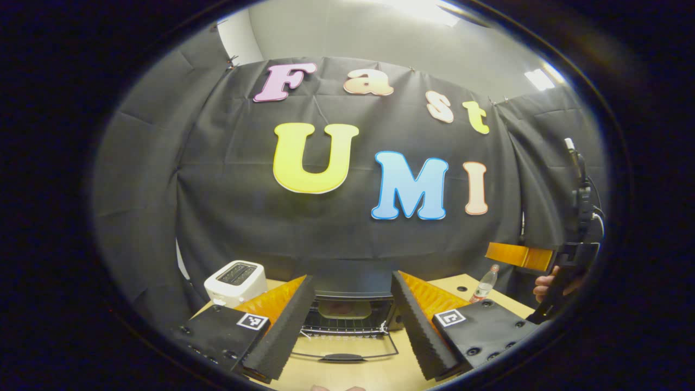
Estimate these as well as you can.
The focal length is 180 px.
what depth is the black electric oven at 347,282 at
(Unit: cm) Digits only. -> 41.1
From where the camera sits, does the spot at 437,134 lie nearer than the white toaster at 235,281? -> No
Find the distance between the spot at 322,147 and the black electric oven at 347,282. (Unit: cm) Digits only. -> 55.3
